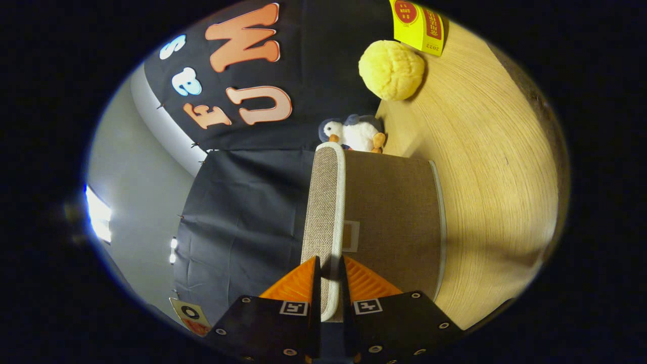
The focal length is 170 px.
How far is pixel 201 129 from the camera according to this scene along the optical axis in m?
0.928

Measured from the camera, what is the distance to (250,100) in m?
0.664

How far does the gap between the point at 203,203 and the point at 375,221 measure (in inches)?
51.07

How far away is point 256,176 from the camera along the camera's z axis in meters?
1.079

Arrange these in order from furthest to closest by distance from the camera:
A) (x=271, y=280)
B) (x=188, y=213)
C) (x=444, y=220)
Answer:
(x=188, y=213)
(x=271, y=280)
(x=444, y=220)

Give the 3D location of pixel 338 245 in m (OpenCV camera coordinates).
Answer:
(0.009, 0.058, 0.137)

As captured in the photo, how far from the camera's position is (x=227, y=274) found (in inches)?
30.20

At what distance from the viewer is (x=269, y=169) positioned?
108.7 centimetres

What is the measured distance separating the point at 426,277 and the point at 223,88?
1052mm

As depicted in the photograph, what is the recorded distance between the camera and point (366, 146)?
0.476 meters

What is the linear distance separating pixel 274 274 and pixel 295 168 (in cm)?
75.7

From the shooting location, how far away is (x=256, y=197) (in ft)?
3.323

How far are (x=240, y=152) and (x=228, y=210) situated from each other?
0.534 metres

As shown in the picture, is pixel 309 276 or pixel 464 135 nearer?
pixel 309 276

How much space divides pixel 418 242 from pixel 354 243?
0.082 m

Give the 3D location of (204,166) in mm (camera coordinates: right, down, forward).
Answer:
(-1103, -235, 1166)

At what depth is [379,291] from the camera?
0.081m

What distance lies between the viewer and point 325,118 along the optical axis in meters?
0.760

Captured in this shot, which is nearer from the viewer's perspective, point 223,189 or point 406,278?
point 406,278

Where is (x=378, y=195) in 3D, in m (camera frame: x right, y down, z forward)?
(0.061, 0.010, 0.196)

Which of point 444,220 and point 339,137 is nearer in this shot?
point 444,220

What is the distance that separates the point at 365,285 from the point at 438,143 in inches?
9.88

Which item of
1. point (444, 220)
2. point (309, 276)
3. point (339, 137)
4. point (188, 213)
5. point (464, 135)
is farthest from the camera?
point (188, 213)
